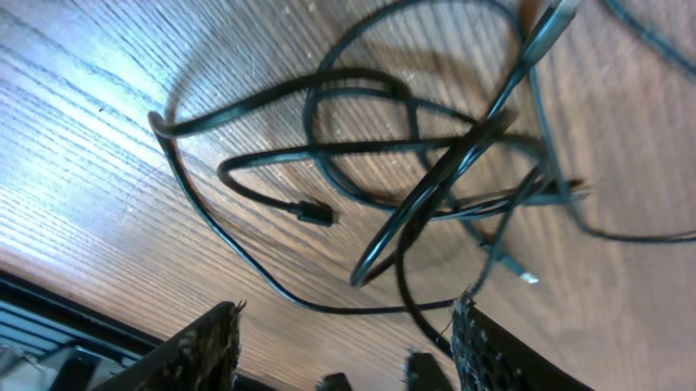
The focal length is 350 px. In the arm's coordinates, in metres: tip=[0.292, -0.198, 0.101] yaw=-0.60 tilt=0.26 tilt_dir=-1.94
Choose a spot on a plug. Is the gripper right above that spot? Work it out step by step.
Plug: at (315, 213)
Going straight down, the gripper lands at: (335, 120)
Gap right in the image ≈ -0.013 m
Gap up in the image ≈ -0.060 m
Image right, in the arm's axes = (cos(yaw), sin(yaw)) = (cos(-0.60), sin(-0.60)) = (0.825, -0.565)
Image up, in the arm's axes = (-sin(yaw), cos(yaw)) = (0.565, 0.825)
Move = gap right × image right + gap up × image up = -0.013 × (0.825, -0.565) + (-0.060) × (0.565, 0.825) = (-0.045, -0.042) m
New position = tip + move = (0.292, -0.198) + (-0.045, -0.042) = (0.247, -0.240) m
Length of the move = √((-0.045)² + (-0.042)²) = 0.062 m
Lined up (within 0.02 m)? 0.062 ≥ 0.02, so no
